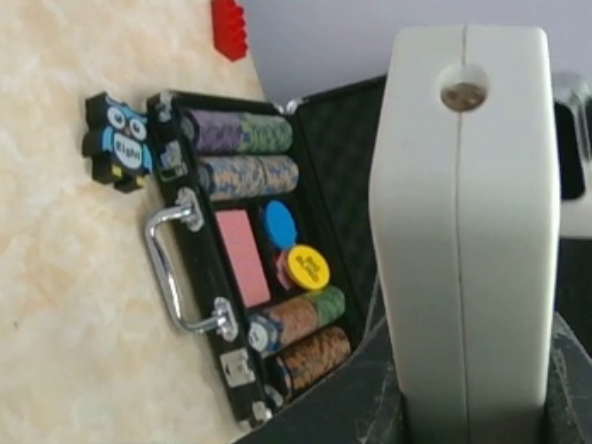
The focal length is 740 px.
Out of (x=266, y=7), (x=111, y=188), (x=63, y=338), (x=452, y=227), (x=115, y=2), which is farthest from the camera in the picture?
(x=266, y=7)

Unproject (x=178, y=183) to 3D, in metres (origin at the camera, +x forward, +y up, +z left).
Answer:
(0.652, 0.032, 0.092)

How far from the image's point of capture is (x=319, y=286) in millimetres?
777

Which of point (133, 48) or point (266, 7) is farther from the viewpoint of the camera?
point (266, 7)

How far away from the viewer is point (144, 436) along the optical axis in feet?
1.863

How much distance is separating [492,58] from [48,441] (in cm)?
47.7

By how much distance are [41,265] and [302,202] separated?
0.338 metres

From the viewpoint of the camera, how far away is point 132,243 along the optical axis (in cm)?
62.2

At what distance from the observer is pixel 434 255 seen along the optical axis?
0.077 metres

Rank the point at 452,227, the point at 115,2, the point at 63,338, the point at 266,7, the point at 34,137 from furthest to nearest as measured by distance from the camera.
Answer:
the point at 266,7 > the point at 115,2 > the point at 34,137 > the point at 63,338 > the point at 452,227

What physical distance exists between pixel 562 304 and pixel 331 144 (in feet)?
2.053

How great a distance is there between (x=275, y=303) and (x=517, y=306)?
656 millimetres

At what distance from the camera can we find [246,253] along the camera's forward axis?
0.709 metres

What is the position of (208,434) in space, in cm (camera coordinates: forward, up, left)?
(62.7, -17.2, 6.6)

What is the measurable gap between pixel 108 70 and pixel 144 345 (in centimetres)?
23.1

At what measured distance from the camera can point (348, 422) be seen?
8.8cm

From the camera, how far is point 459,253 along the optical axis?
0.076 meters

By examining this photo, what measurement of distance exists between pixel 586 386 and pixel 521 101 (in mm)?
40

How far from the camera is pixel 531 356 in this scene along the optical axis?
0.275 ft

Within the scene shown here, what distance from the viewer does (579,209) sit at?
0.823 feet

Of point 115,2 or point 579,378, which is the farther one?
point 115,2

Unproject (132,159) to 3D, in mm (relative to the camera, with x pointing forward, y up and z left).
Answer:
(622, 48, 122)

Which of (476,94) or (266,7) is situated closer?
(476,94)
